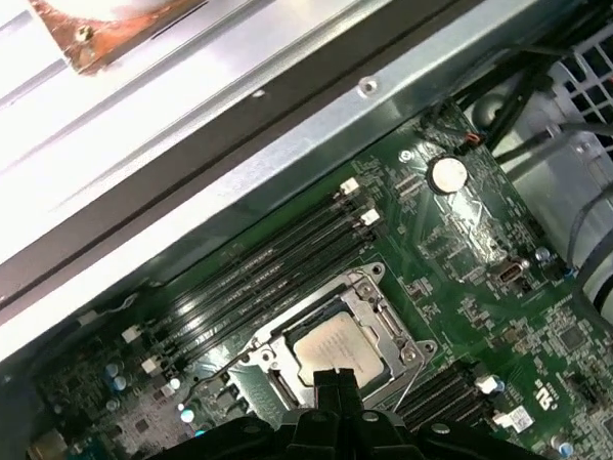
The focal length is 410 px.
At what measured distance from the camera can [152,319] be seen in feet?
0.785

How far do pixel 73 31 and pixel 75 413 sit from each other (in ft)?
0.777

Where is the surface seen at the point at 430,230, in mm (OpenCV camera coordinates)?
(74, 0, 241)

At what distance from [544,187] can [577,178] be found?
22 mm

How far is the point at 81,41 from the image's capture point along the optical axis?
0.851ft

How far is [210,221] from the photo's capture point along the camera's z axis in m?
0.097

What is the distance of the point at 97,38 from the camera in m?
0.259

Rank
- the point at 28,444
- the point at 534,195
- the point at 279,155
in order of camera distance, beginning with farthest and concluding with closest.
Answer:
the point at 534,195 > the point at 28,444 > the point at 279,155

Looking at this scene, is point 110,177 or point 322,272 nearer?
point 322,272

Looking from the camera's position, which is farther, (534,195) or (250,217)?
(534,195)

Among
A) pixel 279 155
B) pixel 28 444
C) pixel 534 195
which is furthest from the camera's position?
pixel 534 195

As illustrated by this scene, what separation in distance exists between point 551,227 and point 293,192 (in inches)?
6.46

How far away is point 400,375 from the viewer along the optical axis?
23.6 centimetres

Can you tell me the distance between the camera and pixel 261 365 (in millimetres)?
238

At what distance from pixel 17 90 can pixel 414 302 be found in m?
0.290

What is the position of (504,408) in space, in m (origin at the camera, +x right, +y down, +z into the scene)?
(0.118, 0.106, 0.238)

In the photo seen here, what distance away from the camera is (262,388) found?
0.240 m

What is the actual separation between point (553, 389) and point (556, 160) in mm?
141

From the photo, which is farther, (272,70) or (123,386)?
(272,70)

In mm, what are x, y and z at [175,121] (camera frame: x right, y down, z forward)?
(-86, -71, 266)

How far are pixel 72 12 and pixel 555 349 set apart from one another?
1.200ft

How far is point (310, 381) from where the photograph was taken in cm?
23.3

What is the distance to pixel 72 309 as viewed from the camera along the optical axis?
9.3cm
